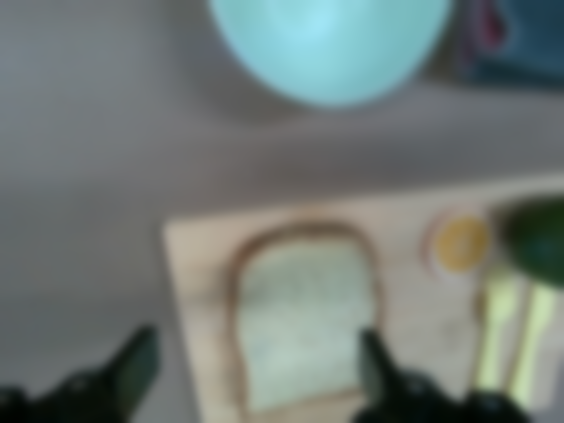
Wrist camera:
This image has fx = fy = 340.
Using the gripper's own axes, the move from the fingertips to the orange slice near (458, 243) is 142 mm right, 27 mm up and 91 mm forward.
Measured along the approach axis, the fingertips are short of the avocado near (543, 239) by 60 mm.
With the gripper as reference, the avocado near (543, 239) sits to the right.
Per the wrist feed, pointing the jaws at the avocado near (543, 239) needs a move up.
